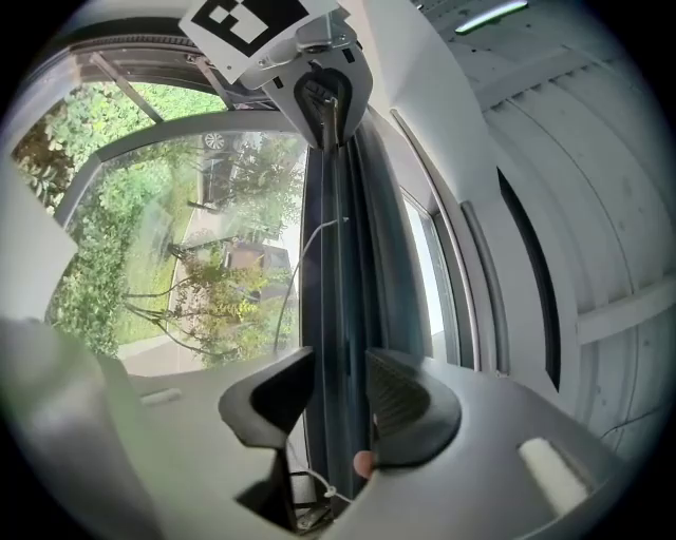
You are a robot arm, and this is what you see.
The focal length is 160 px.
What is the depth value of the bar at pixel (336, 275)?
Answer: Around 117 mm.
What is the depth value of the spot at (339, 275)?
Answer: Around 116 mm.
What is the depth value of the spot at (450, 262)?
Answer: Around 667 mm.
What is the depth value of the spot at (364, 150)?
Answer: Around 147 mm.
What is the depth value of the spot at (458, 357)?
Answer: Around 545 mm.
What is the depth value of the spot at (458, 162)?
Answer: Around 408 mm.
